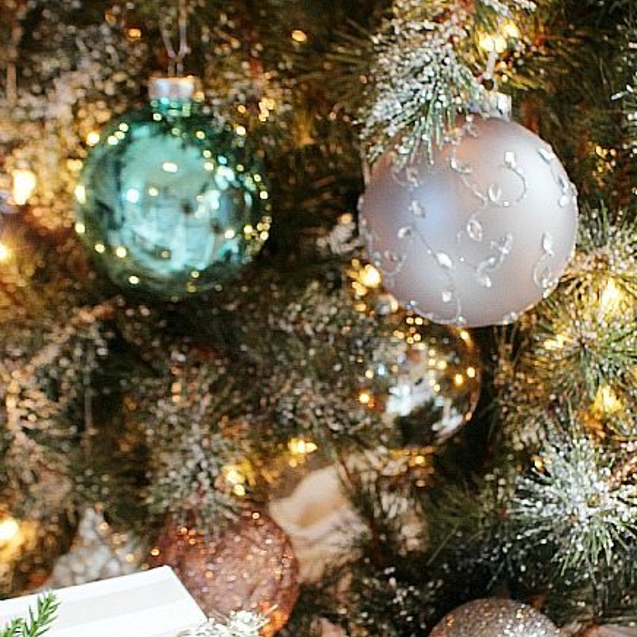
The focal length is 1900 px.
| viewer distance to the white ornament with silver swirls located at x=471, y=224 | 0.66 meters |
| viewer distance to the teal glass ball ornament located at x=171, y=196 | 0.72 meters |
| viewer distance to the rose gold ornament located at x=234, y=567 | 0.79 meters |
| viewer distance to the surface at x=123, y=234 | 0.73 meters |
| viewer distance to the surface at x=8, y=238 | 0.81 meters |
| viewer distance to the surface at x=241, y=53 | 0.80 meters |
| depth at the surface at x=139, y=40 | 0.81 meters |
